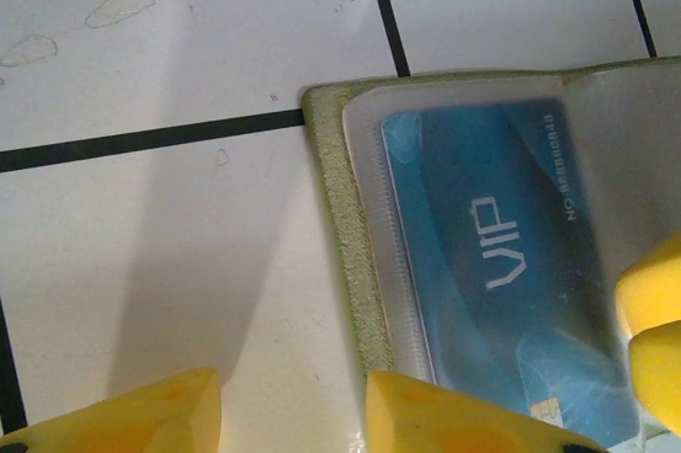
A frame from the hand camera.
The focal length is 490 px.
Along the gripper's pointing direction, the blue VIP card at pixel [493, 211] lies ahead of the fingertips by 0.034 meters.
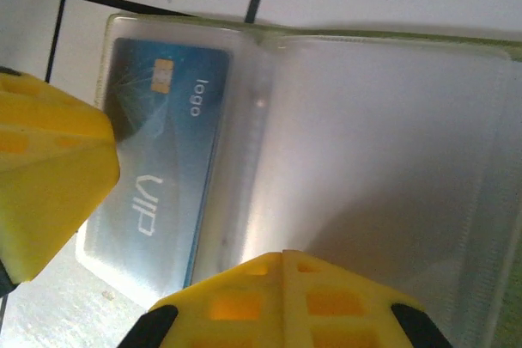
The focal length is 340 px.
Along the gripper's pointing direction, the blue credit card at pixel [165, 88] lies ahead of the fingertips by 0.041 meters.
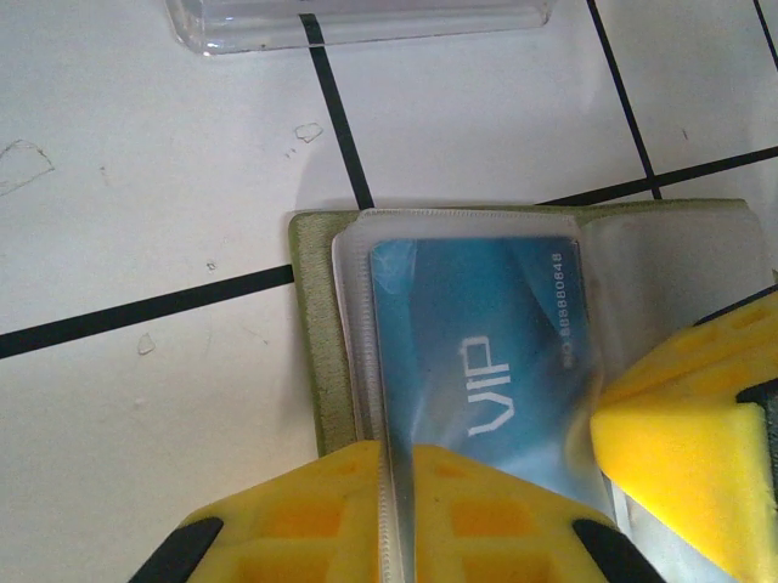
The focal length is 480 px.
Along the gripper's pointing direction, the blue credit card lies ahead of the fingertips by 0.021 meters.
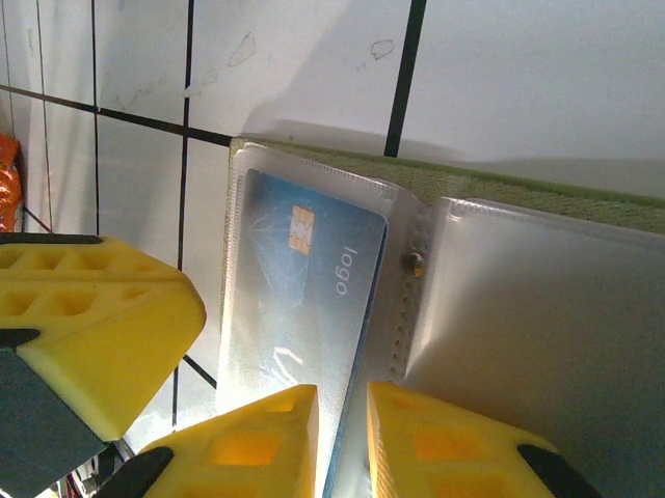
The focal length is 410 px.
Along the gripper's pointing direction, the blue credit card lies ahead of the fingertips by 0.027 meters.
